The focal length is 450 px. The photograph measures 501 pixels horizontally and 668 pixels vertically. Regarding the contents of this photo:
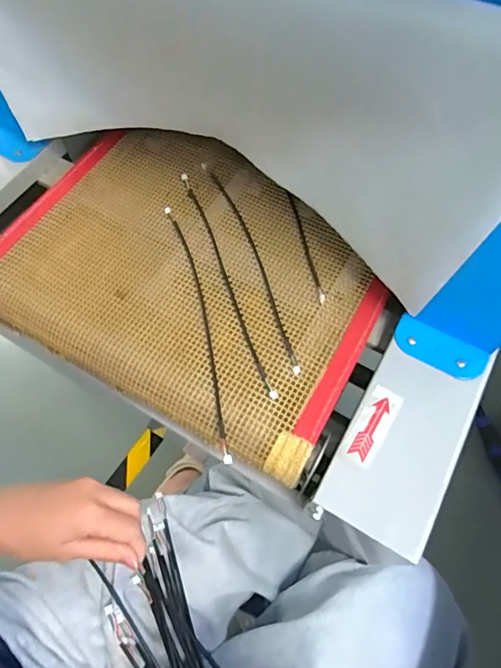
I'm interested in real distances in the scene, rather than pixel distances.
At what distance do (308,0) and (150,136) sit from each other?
0.347 meters

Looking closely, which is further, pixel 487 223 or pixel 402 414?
pixel 402 414

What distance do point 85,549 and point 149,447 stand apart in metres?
0.720

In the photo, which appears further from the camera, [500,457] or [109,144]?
[500,457]

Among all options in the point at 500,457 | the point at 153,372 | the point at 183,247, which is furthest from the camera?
the point at 500,457

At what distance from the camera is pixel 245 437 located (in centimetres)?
39.2

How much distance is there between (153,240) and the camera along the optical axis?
48.6 centimetres

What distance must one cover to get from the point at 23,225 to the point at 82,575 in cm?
36.1

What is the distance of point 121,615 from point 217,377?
216 mm

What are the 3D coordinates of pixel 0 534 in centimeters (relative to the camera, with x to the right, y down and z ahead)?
(-17.2, 13.8, 31.1)

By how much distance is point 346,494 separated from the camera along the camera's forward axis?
0.357m

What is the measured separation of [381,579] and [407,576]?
26 mm

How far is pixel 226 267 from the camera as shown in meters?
0.469

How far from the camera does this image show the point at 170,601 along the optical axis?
42.1cm

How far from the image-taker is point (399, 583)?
44.3 centimetres

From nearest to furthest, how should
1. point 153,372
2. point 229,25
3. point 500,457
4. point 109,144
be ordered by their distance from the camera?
1. point 229,25
2. point 153,372
3. point 109,144
4. point 500,457

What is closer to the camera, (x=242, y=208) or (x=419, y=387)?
(x=419, y=387)

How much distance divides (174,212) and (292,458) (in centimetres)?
29.3

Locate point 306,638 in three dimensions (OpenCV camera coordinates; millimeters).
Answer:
(49, 267, 409)

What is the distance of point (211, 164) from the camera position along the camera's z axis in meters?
0.527

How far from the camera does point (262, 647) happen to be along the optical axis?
1.405ft

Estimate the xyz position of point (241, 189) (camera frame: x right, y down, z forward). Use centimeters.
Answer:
(-1.1, -16.8, 52.0)

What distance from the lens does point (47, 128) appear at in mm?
506
